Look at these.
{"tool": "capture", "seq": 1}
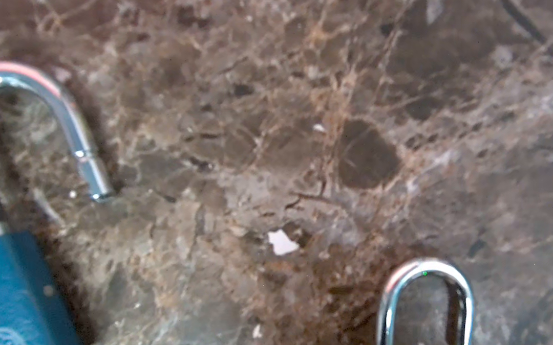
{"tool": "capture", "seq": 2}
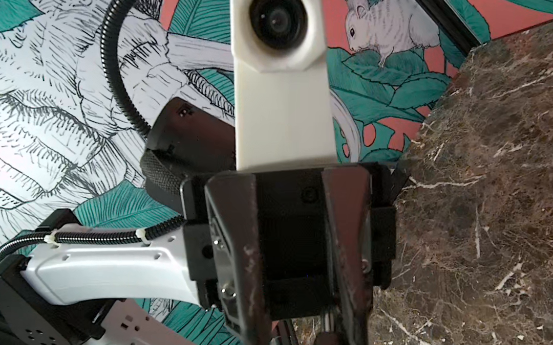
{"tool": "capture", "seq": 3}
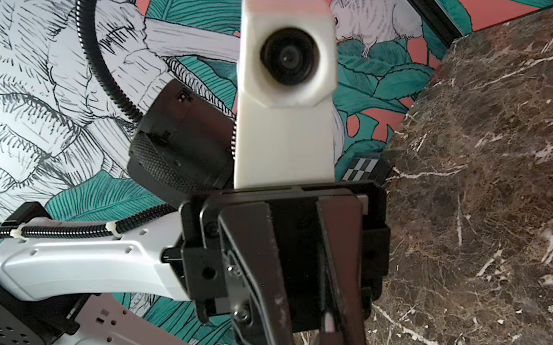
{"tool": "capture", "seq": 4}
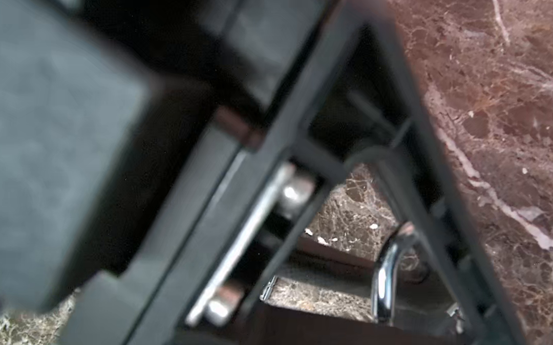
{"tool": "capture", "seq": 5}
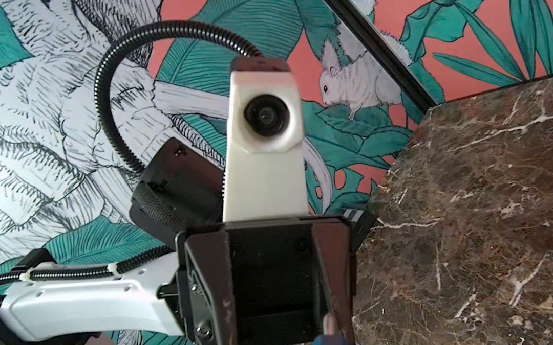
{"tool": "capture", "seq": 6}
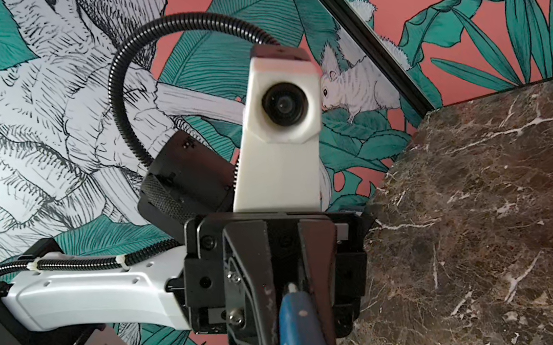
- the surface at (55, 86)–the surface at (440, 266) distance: 30 inches
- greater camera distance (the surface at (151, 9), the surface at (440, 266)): the surface at (151, 9)
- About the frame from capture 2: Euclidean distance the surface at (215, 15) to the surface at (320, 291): 27 inches
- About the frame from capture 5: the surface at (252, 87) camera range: 7 inches
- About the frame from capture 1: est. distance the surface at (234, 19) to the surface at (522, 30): 3 inches
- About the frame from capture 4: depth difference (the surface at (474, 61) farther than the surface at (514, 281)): 2 inches
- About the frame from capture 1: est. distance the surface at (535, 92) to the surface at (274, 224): 3 inches
